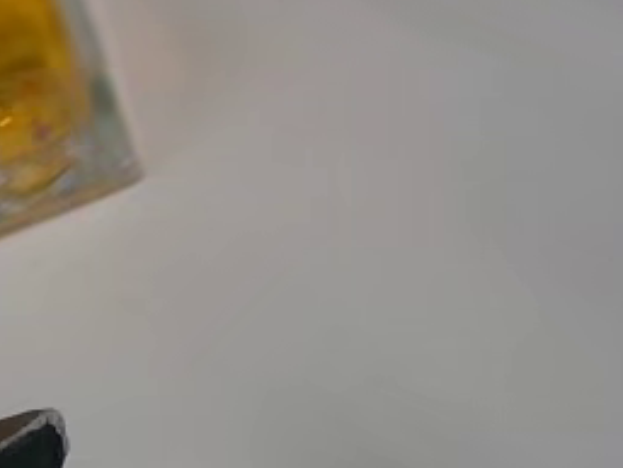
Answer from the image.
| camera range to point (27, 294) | 21.7cm. |
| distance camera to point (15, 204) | 22.7cm. |
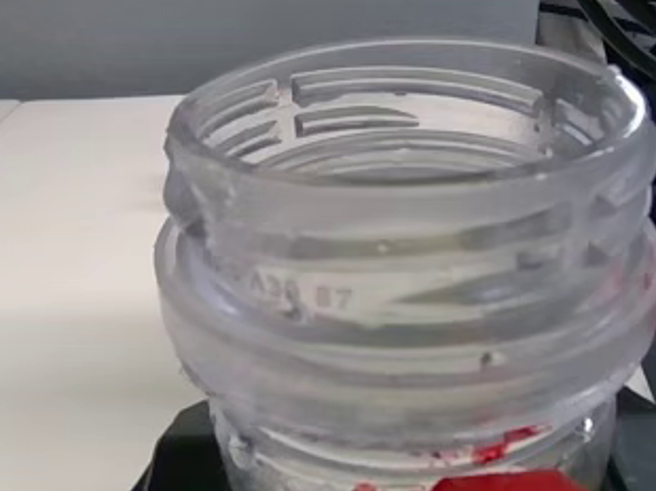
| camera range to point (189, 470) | 6.9cm. |
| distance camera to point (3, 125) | 60.7cm. |
